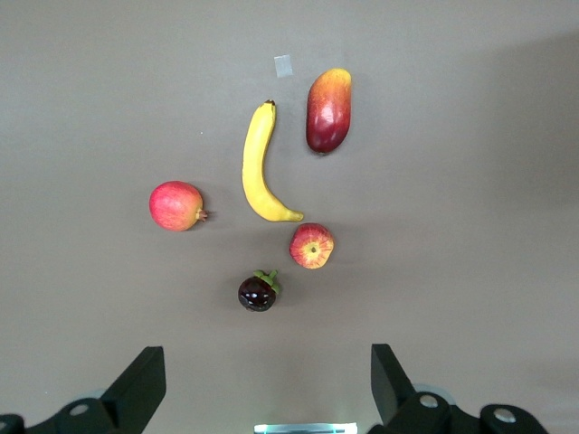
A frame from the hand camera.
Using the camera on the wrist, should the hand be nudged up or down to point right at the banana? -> up
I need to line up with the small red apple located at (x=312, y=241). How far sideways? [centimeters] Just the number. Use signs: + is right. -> 4.0
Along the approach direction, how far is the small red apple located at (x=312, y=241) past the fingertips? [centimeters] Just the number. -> 35.8
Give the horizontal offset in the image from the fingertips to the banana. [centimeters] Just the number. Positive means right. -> -3.6
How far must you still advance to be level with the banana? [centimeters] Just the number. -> 38.2
